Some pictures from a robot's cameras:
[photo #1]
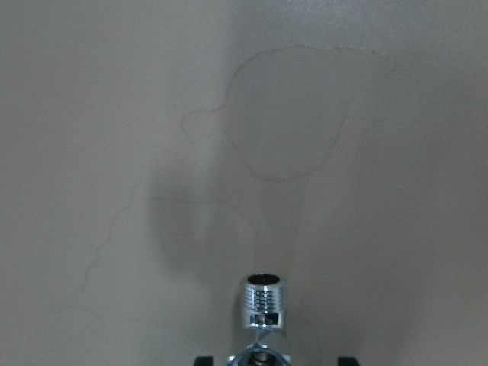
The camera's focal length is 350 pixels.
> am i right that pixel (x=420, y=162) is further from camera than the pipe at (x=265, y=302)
yes
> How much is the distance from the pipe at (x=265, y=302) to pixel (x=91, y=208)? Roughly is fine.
approx. 0.11 m
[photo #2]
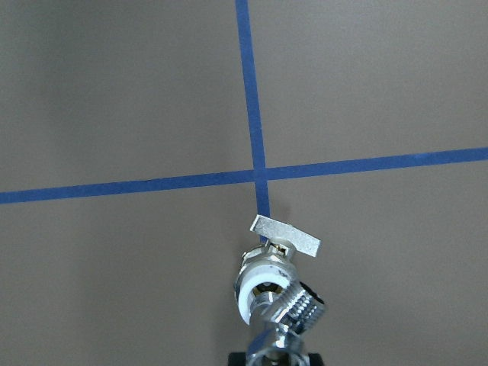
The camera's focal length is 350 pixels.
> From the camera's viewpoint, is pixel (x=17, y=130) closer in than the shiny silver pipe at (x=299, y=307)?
no
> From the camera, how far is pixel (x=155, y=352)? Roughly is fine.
approx. 0.29 m
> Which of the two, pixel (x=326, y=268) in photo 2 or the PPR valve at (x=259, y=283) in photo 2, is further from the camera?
pixel (x=326, y=268) in photo 2
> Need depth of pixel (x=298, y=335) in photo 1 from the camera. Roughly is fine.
approx. 0.19 m
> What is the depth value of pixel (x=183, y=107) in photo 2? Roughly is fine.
approx. 0.29 m
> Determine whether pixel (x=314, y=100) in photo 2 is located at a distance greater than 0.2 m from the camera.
yes
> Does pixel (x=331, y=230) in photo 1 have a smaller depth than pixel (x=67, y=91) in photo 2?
yes
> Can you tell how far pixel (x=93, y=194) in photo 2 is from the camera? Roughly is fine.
approx. 0.29 m
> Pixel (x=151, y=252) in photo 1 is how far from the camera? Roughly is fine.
approx. 0.20 m
